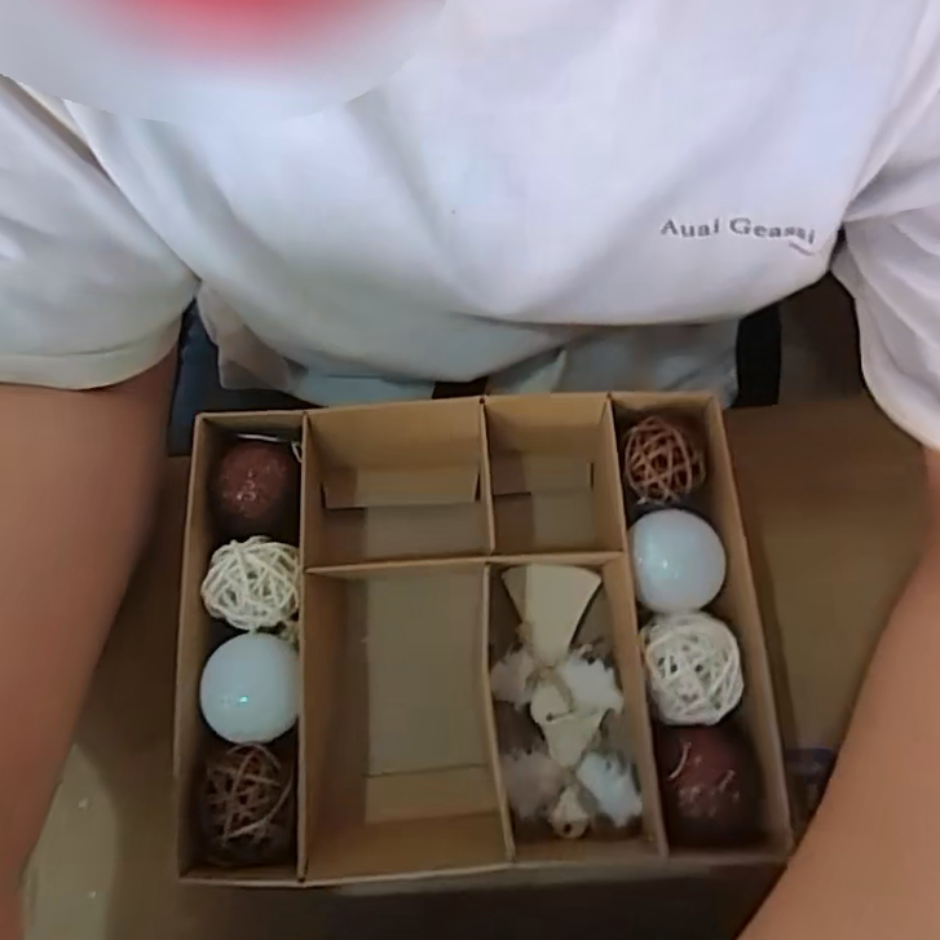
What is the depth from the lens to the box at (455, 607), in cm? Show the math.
Edge pixels: (175, 646), (769, 646)
True size across the view ≈ 23.0 cm
Size in pixels = 769 − 175 = 594 px
Focal length ≈ 780 px
Depth = focal length × true size ÷ size in pixels = 780 × 23.0 ÷ 594 = 30.2 cm
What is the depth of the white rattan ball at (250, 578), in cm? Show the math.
Edge pixels: (200, 585), (300, 585)
True size across the view ≈ 3.9 cm
Size in pixels = 300 − 200 = 100 px
Depth = focal length × true size ÷ size in pixels = 780 × 3.9 ÷ 100 = 30.4 cm
